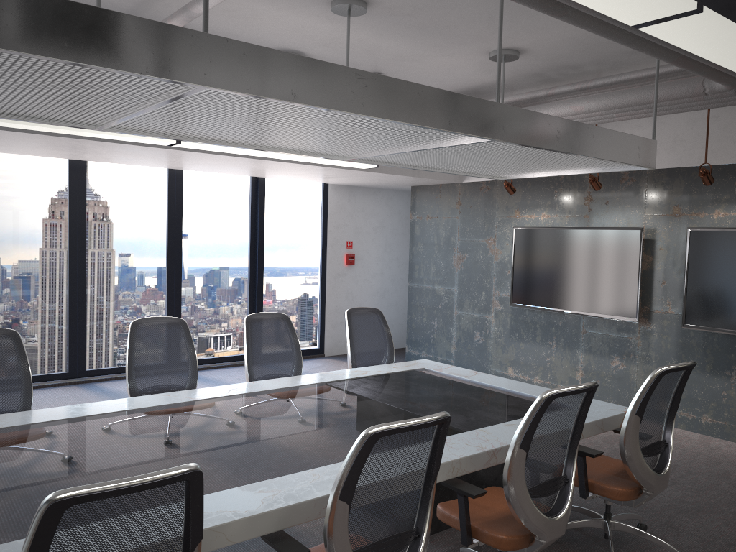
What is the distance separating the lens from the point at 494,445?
316cm

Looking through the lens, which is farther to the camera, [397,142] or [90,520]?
[397,142]

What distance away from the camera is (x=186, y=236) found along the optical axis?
812 cm

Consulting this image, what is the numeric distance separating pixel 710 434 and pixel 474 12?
443 cm

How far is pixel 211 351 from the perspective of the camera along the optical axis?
27.7 feet

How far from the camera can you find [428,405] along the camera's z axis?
393cm

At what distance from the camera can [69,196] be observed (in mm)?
7219

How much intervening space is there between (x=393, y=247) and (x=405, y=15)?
19.1ft

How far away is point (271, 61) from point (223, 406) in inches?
83.0

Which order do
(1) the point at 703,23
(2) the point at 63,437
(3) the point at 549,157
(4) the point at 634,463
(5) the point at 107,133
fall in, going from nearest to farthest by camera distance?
(1) the point at 703,23 < (2) the point at 63,437 < (4) the point at 634,463 < (3) the point at 549,157 < (5) the point at 107,133

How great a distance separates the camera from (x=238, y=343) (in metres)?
8.68

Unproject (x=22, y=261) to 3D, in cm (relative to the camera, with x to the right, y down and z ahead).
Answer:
(-378, -15, 698)

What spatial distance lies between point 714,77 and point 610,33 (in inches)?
46.2

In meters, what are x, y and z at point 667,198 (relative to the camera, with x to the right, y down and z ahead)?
(2.95, -0.77, 6.28)

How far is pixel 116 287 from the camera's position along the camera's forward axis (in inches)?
300

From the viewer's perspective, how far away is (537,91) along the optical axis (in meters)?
5.89

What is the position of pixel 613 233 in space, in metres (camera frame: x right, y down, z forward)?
(2.54, -0.44, 6.60)

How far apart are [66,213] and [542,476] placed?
6.23 meters

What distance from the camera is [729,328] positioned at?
5.72m

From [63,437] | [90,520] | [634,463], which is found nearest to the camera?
[90,520]

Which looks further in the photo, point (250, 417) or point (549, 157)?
point (549, 157)

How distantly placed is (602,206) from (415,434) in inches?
208

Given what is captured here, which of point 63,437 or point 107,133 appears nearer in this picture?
point 63,437
